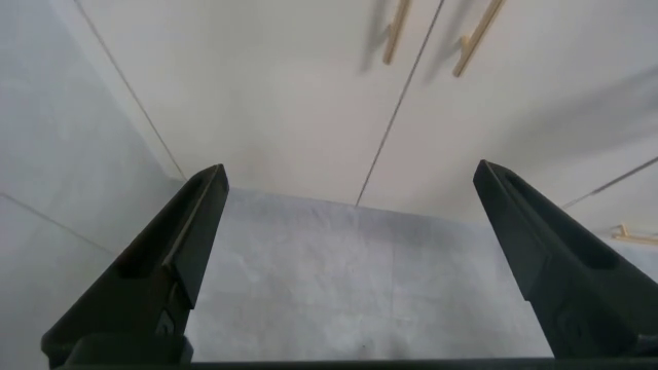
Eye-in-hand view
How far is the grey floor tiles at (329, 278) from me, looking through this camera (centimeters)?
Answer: Around 82.0 centimetres
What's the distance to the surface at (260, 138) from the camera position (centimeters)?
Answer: Around 56.9 centimetres
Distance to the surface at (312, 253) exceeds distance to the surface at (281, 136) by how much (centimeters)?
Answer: Around 28.7 centimetres
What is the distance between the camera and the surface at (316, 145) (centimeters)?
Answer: Around 56.9 centimetres
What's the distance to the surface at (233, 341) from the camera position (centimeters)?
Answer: Around 73.3 centimetres
